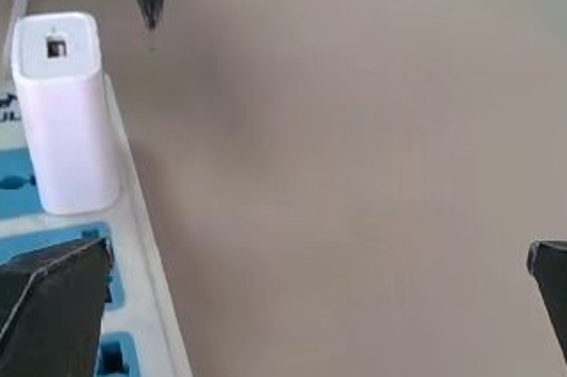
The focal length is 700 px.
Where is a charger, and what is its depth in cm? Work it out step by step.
Location: (55, 48)
Edge pixels: (48, 14), (79, 210)
Size in pixels = √((79 − 48)² + (210 − 14)²) = 198 px
Physical size ≈ 5.9 cm
Depth = focal length × physical size / size in pixels = 700 × 5.9 / 198 = 20.9 cm
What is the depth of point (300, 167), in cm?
27.5
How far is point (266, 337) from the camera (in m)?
0.216
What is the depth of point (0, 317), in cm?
7.0
